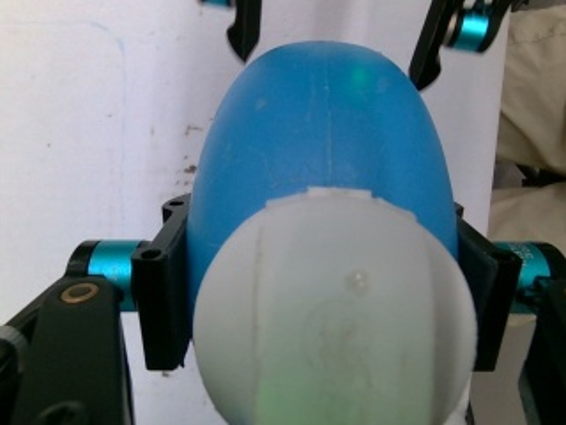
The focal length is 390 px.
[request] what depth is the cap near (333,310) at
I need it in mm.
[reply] 58 mm
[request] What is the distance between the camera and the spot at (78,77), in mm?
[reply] 317 mm
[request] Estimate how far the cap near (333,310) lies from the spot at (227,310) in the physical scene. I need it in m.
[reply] 0.017 m
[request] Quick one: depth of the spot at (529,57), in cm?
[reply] 40.2 cm
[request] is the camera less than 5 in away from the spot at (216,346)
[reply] yes
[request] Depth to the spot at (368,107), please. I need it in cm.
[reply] 8.4 cm
